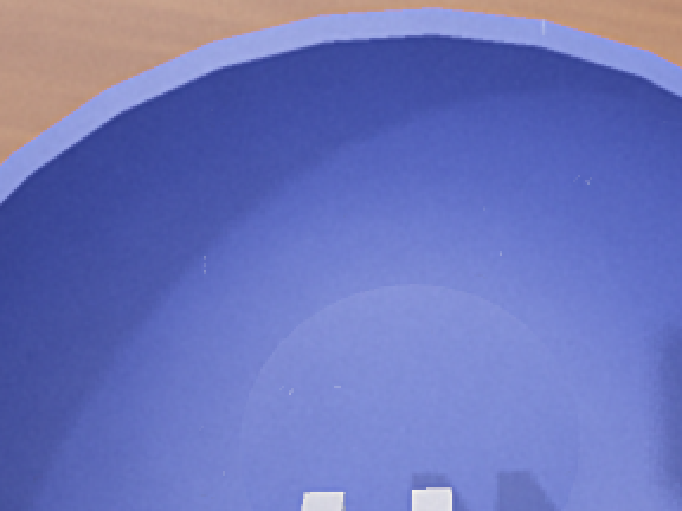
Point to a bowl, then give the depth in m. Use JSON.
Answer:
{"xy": [377, 339], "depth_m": 0.165}

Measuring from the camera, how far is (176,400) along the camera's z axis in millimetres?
167

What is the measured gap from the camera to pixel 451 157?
5.76 inches

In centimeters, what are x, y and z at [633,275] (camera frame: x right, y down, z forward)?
(4.8, 0.3, 15.3)

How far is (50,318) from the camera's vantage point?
5.73 inches

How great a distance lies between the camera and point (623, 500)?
169mm

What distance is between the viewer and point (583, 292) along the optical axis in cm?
16.0

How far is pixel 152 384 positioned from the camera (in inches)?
6.44

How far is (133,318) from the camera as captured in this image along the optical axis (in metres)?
0.156

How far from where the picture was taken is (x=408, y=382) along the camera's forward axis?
0.166m
